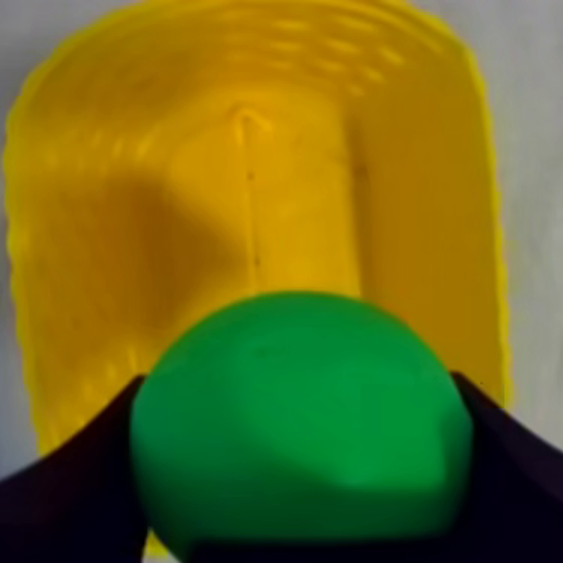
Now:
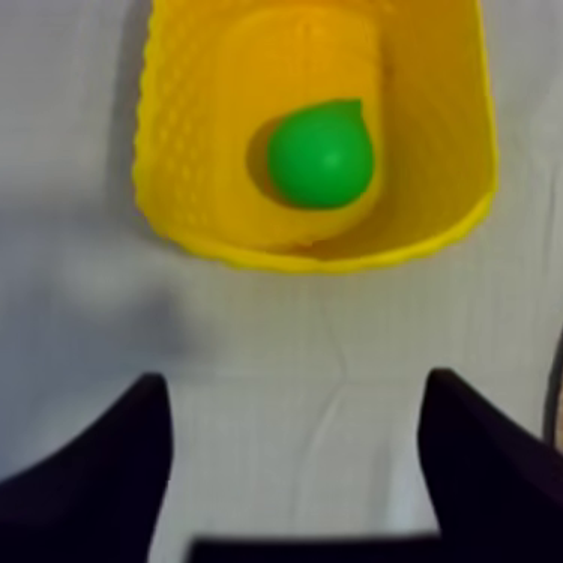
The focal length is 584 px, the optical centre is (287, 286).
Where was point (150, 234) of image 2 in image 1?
hidden
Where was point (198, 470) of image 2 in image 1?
out of view
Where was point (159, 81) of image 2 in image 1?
[42, 317]
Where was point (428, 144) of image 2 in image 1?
[422, 319]
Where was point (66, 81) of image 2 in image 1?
out of view
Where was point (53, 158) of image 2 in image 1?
out of view
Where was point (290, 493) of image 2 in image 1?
out of view
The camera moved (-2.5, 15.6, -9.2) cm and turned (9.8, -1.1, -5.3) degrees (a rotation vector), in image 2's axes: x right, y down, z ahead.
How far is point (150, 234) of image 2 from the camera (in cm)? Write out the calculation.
Match in image 1: hidden, so can't triangulate
Depth by eye: about 39.9 cm
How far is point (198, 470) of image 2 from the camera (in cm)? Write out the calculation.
Match in image 1: out of view, so can't triangulate
Depth by eye: about 38.7 cm
